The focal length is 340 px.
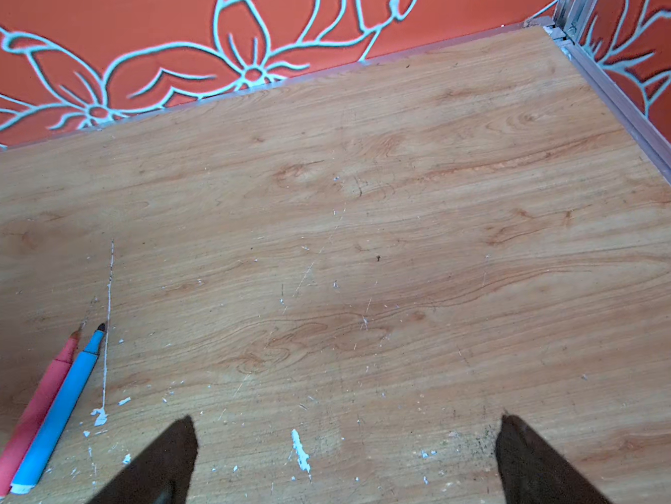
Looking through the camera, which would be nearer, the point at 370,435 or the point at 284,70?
the point at 370,435

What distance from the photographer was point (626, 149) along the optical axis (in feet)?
1.081

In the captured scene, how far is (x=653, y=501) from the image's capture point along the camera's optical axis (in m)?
0.212

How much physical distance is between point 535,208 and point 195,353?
0.339 m

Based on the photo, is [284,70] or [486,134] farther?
[284,70]

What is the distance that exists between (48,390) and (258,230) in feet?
0.718

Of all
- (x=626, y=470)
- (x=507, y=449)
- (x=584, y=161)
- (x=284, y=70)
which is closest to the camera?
(x=507, y=449)

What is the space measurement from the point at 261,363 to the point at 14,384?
23.2 cm

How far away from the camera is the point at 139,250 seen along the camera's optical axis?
369 millimetres

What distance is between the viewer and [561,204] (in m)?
0.315

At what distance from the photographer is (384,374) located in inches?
10.74

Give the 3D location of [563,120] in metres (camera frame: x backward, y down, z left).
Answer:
(-0.359, -0.135, -0.251)

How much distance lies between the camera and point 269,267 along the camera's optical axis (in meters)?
0.335

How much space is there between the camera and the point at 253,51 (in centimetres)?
46.0

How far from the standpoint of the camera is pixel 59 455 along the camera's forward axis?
287mm

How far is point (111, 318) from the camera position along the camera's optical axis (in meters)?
0.337

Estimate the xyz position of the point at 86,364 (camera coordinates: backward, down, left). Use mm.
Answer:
(-309, 92, 219)

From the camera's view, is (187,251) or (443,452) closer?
(443,452)

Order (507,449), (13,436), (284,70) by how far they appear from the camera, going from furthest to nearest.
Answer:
1. (284,70)
2. (13,436)
3. (507,449)

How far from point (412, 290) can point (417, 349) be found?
0.048 m

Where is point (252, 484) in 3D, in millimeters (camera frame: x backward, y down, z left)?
(-254, 157, 60)

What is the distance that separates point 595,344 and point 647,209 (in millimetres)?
140

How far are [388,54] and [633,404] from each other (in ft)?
1.528
